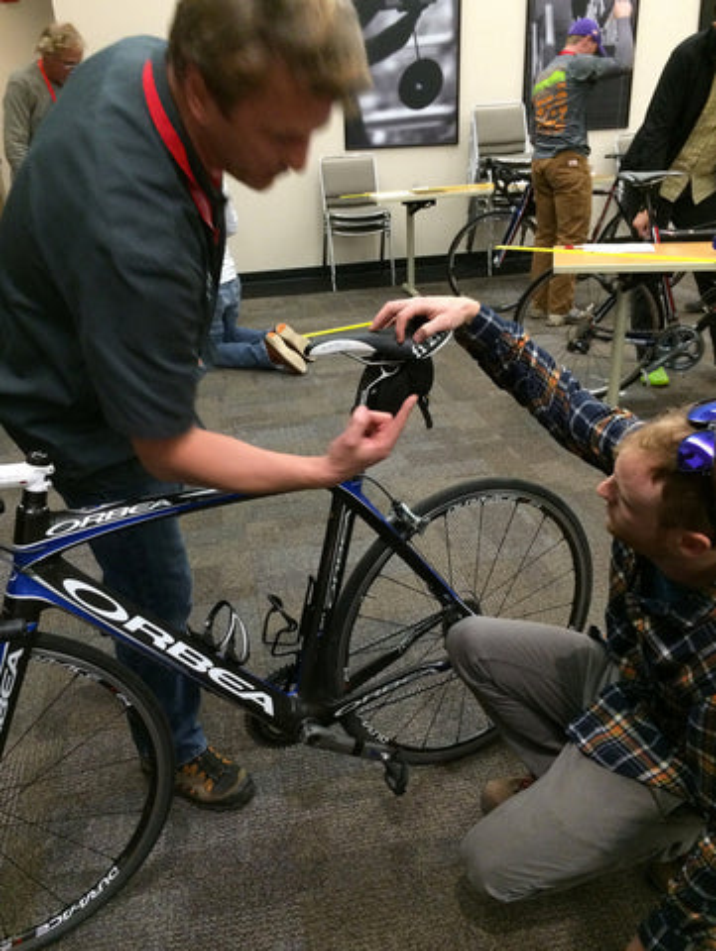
Of the pair the red lanyard cord at x=177, y=149 and the khaki pants at x=568, y=779, the one farther out is the khaki pants.
The z-distance from the camera to the sneaker at x=215, y=781 is 1.91 m.
The spot at pixel x=324, y=66 lies at roughly 1.18 m from the camera.
